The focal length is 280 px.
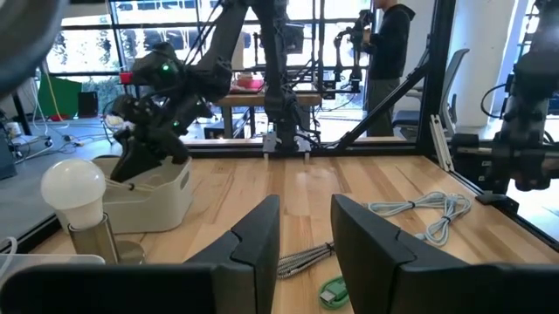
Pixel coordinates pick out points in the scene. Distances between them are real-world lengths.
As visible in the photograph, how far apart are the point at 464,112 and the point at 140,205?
408.2 centimetres

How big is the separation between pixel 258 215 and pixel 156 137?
0.40m

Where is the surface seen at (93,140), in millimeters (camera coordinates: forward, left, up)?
(3741, 2501, 253)

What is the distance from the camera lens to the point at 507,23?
3277mm

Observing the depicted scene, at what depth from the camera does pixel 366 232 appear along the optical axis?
2.89 inches

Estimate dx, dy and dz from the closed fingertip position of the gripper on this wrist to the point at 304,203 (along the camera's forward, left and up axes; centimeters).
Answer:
(39.7, -3.1, -5.9)

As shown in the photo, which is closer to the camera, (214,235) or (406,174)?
(214,235)

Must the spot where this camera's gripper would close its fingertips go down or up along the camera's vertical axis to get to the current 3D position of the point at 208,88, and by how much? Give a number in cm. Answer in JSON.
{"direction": "up", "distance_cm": 15.0}

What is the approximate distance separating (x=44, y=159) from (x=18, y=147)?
31.0cm

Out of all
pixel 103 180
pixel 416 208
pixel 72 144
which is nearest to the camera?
pixel 103 180

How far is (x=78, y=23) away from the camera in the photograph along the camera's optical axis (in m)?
3.53

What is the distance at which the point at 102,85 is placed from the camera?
12.229ft

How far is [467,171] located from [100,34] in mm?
4313

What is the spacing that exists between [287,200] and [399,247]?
0.46 m

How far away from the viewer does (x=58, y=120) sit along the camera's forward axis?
3745 mm

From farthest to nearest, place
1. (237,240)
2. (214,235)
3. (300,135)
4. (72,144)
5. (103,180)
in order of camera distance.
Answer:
(72,144) → (300,135) → (214,235) → (103,180) → (237,240)

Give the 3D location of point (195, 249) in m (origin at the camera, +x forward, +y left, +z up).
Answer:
(0.392, 0.120, -0.124)

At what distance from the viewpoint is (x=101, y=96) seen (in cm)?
376.0

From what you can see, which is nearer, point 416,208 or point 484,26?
point 416,208

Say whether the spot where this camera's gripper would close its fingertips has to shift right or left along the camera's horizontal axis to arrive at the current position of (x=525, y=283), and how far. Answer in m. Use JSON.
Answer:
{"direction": "right", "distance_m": 0.021}

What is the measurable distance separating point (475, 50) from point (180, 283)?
429.9cm

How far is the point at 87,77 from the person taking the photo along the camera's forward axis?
370.8cm

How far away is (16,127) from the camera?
11.261ft

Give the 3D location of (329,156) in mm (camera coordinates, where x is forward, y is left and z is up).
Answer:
(740, -126, 8)

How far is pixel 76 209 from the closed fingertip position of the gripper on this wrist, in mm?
287

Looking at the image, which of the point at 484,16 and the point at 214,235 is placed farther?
the point at 484,16

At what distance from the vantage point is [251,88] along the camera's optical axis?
207.3cm
